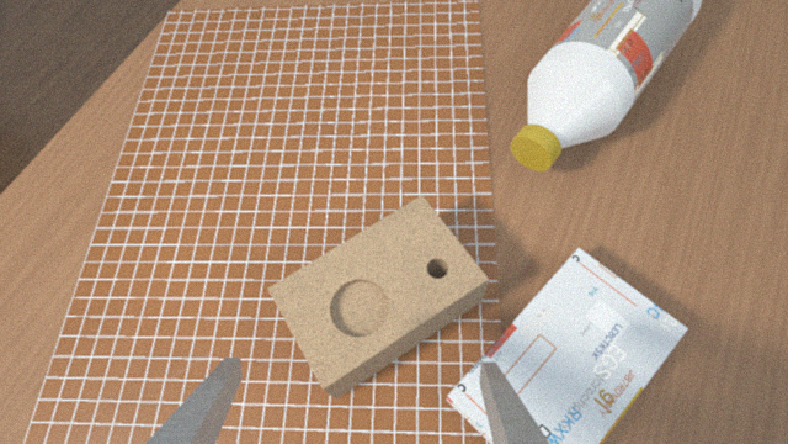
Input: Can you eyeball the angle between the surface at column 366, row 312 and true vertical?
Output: 90 degrees.
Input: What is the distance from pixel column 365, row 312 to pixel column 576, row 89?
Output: 19.1 cm.
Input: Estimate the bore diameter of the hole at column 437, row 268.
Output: 1.3 cm.
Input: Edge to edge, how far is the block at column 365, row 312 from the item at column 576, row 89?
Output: 7.3 cm.
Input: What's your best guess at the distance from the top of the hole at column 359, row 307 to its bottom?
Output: 0.6 cm.
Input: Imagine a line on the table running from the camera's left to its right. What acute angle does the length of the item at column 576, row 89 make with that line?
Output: 52 degrees.
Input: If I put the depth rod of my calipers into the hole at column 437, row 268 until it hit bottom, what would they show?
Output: 1.9 cm.
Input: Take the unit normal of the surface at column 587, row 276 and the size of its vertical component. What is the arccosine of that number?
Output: 0 degrees.
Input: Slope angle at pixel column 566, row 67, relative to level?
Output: 35 degrees.
